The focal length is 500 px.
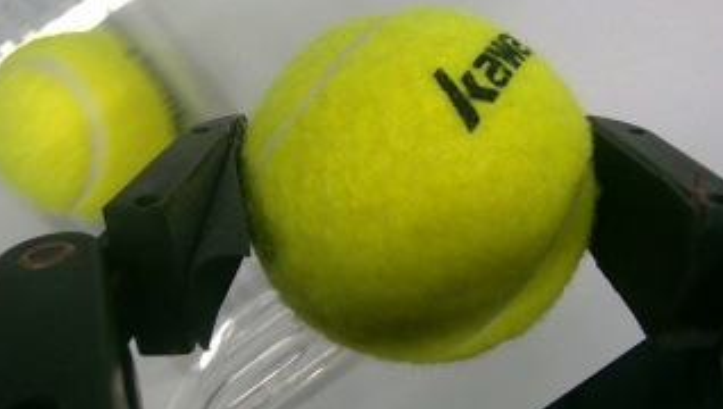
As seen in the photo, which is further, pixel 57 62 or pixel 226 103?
pixel 226 103

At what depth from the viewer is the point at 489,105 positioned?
0.244 feet

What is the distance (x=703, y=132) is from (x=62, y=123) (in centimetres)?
26.8

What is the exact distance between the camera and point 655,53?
0.721ft

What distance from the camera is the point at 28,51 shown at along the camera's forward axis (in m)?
0.156

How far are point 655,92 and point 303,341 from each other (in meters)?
0.206

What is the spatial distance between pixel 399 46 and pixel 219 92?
0.502ft

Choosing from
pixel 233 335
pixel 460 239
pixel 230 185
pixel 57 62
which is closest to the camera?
pixel 460 239

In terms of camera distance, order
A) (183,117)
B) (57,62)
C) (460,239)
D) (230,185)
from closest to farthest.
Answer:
(460,239) < (230,185) < (57,62) < (183,117)

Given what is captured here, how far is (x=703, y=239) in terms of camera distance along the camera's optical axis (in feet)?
0.233

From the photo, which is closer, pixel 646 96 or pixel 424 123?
pixel 424 123

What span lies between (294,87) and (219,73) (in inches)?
5.54

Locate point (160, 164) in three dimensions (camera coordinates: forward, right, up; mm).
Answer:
(87, -35, 7)

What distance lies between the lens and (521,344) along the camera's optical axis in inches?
9.68

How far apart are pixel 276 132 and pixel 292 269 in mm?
24

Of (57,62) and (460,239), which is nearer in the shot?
(460,239)

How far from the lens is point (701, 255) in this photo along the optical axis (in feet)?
0.237

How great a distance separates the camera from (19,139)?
15.4 centimetres

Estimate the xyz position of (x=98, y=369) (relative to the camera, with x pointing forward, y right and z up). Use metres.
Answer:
(0.056, -0.028, -0.018)

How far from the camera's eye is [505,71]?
7.8cm

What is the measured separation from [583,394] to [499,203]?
0.225 meters

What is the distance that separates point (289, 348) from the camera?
0.789 ft

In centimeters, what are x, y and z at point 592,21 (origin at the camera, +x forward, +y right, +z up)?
(21.6, 10.6, 8.4)
